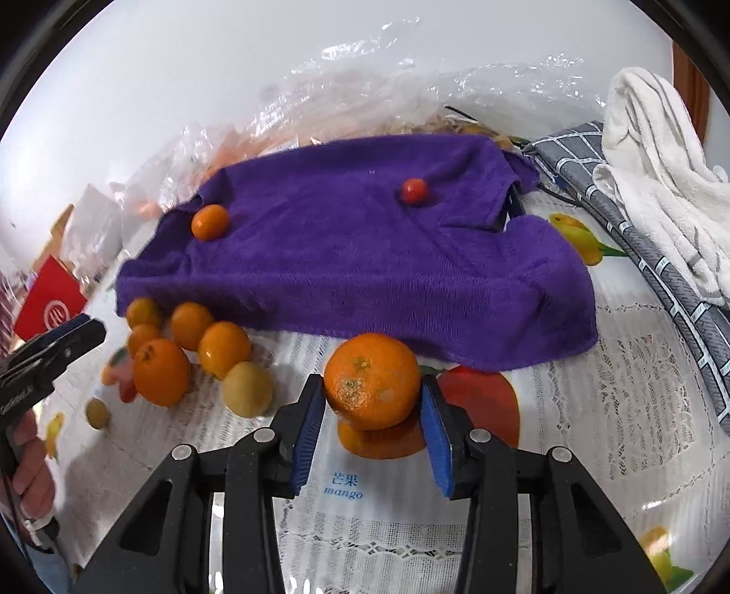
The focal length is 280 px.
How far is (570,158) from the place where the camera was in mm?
182

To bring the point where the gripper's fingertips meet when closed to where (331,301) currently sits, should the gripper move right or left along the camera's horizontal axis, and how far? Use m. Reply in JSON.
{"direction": "left", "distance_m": 0.020}

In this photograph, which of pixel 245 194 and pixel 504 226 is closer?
pixel 504 226

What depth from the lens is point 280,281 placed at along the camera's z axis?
135 millimetres

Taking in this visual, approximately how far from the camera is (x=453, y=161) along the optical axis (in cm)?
22.3

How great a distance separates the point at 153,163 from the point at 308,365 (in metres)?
0.44

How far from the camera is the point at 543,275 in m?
0.10

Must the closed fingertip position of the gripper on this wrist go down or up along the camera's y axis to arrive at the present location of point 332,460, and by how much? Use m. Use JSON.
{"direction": "down", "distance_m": 0.030}

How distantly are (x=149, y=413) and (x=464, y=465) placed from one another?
19.5cm

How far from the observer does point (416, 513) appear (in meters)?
0.09

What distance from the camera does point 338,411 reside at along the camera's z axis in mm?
104

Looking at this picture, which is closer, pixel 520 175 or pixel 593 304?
pixel 593 304

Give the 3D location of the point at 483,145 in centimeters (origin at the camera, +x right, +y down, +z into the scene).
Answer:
(10.6, -15.4, 21.5)

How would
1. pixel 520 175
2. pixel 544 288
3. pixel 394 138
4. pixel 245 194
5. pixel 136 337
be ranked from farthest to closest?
pixel 245 194
pixel 394 138
pixel 520 175
pixel 136 337
pixel 544 288

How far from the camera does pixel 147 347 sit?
129 mm

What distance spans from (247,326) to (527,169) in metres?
0.27

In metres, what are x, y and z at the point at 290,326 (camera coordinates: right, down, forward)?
(-0.046, 0.009, 0.155)

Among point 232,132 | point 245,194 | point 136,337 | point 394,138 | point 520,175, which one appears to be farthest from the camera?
point 232,132

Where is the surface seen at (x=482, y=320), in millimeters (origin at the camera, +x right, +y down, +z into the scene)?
(48, 4, 115)

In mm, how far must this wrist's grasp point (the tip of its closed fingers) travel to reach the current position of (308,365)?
38

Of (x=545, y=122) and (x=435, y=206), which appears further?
(x=545, y=122)

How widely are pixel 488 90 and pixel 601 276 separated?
197mm

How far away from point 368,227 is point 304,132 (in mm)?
196

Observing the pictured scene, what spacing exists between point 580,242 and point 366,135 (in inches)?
9.02

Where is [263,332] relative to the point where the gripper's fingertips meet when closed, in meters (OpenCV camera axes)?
(-0.067, -0.023, 0.034)

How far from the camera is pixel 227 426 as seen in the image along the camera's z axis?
0.13m

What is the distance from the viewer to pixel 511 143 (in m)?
0.25
